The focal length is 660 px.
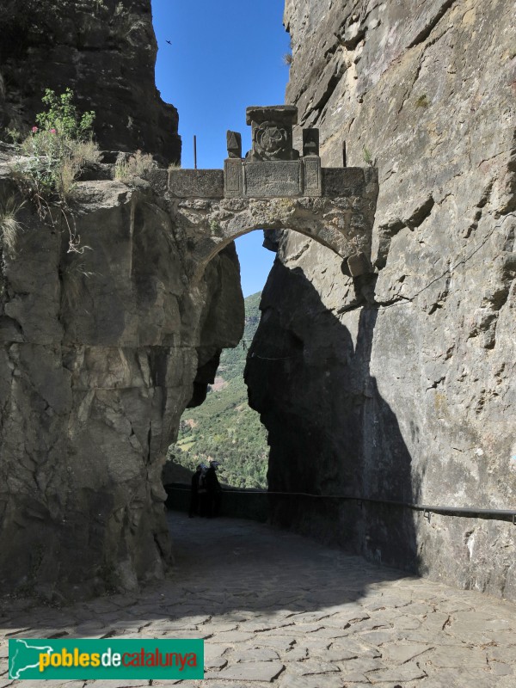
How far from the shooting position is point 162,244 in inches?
318

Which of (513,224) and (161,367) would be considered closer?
(513,224)

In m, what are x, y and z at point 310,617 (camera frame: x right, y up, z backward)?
(0.47, -2.47, -5.95)

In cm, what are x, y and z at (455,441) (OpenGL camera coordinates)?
(213, -106, -713)

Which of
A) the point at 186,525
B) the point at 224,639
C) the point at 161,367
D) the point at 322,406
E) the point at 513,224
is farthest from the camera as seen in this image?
the point at 186,525

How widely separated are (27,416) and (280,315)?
671 centimetres

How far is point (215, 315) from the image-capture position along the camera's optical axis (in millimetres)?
11797

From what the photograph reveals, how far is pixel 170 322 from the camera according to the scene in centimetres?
809

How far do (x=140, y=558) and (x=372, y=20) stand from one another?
8.52 meters

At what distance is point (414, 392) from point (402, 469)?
3.23 ft

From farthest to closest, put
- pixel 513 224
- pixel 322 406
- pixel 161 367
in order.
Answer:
pixel 322 406 → pixel 161 367 → pixel 513 224

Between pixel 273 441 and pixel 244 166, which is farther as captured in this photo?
pixel 273 441

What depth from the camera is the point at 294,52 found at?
1396 cm

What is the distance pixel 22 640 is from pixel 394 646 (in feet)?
9.59

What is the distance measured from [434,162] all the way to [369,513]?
185 inches

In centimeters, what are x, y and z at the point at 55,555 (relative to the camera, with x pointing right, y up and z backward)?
(-207, -217, -675)

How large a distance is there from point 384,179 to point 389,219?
0.69m

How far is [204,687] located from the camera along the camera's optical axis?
14.1ft

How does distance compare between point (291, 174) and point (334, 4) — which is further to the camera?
point (334, 4)

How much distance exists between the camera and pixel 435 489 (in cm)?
741

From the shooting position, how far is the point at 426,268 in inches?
312

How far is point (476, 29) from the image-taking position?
24.2ft

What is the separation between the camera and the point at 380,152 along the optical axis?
30.8 ft
